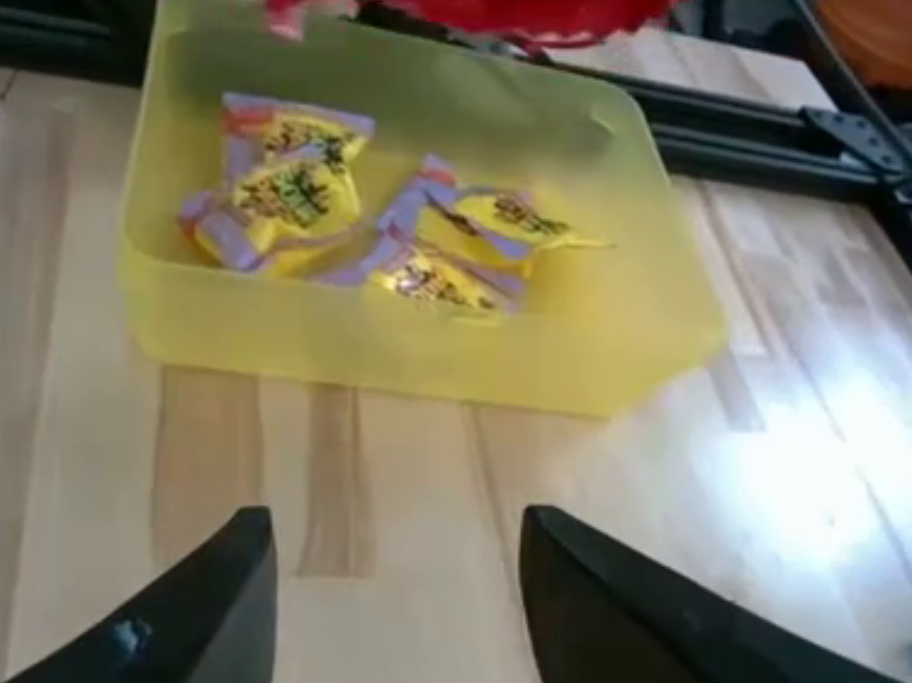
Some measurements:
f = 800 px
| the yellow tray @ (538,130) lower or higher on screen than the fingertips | higher |
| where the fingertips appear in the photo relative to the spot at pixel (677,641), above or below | above |
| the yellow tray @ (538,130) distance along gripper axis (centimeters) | 38.7 |
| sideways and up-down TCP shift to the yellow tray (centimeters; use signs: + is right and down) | +10.1, -5.0 |
